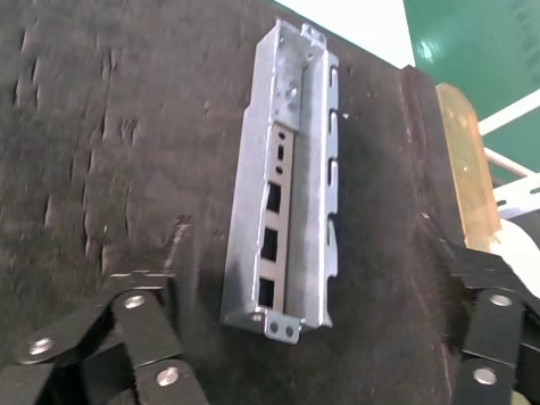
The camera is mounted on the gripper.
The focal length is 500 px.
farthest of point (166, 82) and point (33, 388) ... point (166, 82)
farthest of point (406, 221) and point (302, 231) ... point (406, 221)
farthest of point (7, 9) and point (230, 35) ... point (230, 35)
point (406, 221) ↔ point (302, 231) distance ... 86 mm
